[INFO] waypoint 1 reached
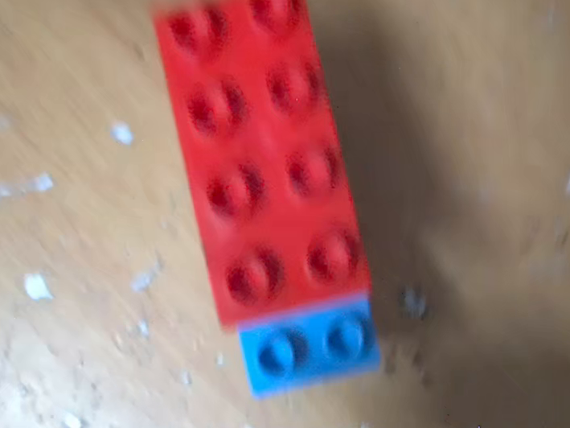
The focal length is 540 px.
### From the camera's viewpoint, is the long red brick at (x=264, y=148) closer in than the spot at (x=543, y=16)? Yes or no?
yes

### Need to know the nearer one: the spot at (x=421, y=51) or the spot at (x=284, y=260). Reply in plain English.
Checking the spot at (x=421, y=51) against the spot at (x=284, y=260), the one with less depth is the spot at (x=284, y=260).

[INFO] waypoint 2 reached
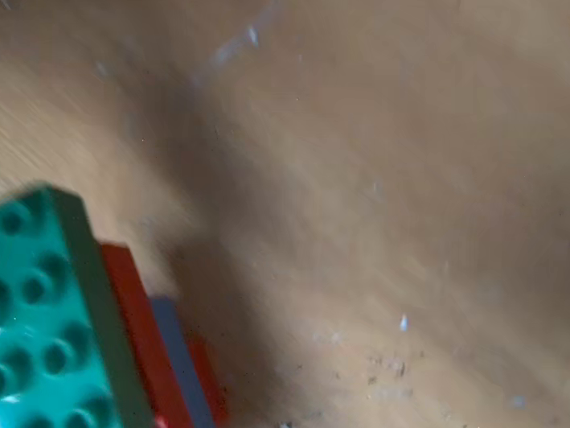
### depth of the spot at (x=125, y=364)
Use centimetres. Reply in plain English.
The estimated depth of the spot at (x=125, y=364) from the camera is 13.2 centimeters.

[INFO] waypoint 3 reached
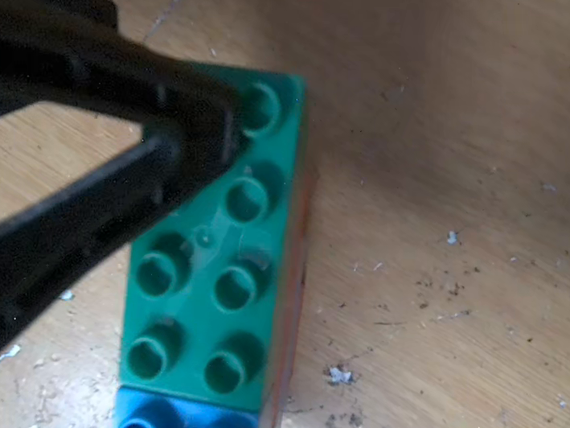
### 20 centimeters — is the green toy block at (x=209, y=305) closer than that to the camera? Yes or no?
yes

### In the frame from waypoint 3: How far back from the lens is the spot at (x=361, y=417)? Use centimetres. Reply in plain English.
Relative to the camera, the spot at (x=361, y=417) sits at a depth of 17.9 centimeters.

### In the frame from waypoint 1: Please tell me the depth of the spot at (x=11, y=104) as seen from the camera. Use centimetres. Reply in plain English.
The spot at (x=11, y=104) appears at a camera distance of 17.6 centimeters.

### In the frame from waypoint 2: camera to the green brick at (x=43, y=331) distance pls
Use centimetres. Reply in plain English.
The camera depth at the green brick at (x=43, y=331) is 12.6 centimeters.

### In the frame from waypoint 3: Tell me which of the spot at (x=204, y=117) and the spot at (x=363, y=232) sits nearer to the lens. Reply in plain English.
Of the spot at (x=204, y=117) and the spot at (x=363, y=232), the one in front from the camera's view is the spot at (x=204, y=117).

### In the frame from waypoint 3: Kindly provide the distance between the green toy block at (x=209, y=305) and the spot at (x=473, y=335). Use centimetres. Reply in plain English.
The green toy block at (x=209, y=305) and the spot at (x=473, y=335) sit about 10.3 centimeters from each other.

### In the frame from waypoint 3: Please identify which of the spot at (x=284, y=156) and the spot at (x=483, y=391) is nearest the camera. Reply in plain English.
When the spot at (x=284, y=156) and the spot at (x=483, y=391) are compared by distance to the camera, the closer is the spot at (x=284, y=156).

